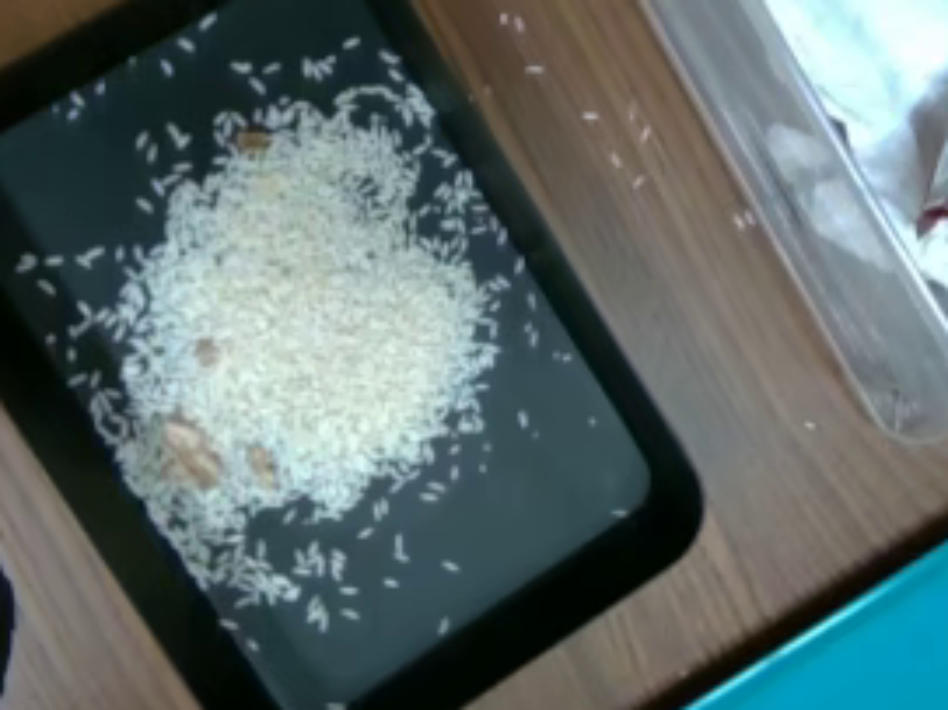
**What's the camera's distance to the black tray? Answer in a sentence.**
It's roughly 40.8 cm from the lens.

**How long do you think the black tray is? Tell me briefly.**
About 29.0 cm, I think.

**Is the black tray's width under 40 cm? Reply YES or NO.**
YES

